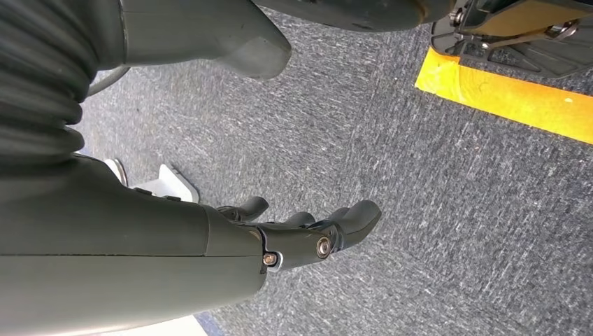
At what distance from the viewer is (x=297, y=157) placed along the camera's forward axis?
0.84m

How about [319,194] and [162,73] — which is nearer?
[319,194]

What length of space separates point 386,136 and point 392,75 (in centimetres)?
12.2

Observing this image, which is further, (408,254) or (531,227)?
(408,254)

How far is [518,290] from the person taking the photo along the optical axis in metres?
0.51

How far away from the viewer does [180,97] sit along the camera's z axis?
4.188ft

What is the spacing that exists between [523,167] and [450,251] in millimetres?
195

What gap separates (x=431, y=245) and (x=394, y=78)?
1.107 feet

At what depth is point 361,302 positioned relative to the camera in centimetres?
75.1

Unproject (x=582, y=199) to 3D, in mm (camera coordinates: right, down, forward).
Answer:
(404, 46, 438)

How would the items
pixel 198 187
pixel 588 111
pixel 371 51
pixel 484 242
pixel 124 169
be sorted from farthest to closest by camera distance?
1. pixel 124 169
2. pixel 198 187
3. pixel 371 51
4. pixel 484 242
5. pixel 588 111

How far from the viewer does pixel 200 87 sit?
116.2 centimetres

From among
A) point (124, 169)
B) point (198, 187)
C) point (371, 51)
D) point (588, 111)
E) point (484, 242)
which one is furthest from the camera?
point (124, 169)

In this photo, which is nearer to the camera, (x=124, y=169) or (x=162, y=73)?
(x=162, y=73)

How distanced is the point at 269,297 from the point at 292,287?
0.449ft

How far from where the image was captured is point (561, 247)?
0.46m

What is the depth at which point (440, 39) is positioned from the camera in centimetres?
55.3

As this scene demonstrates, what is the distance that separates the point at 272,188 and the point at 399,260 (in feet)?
1.35

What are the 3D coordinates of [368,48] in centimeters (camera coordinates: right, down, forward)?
(15.4, -25.1, 66.4)

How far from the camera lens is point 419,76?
23.21 inches

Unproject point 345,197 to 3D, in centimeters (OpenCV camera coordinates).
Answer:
(11.4, 7.1, 73.8)

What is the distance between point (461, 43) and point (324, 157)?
0.37m

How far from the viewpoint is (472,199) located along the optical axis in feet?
1.78
